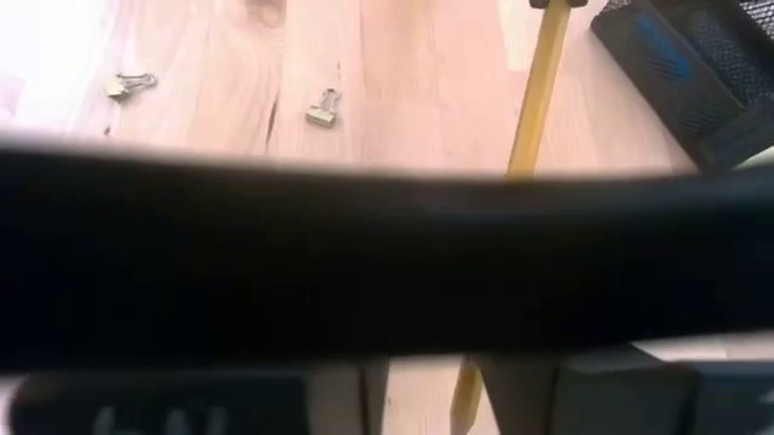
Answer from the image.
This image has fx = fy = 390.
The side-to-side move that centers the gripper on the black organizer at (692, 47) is 164 mm to the right.
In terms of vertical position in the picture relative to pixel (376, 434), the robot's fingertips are further up.
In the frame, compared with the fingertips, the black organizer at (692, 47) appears higher.
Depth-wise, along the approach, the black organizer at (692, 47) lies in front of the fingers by 146 mm.
